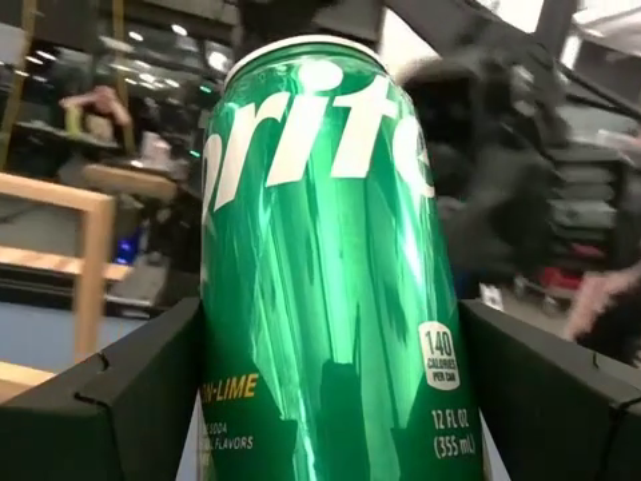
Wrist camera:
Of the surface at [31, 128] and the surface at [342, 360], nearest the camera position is the surface at [342, 360].
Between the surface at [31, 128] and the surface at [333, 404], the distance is 3600 mm.
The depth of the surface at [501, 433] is 89 mm.
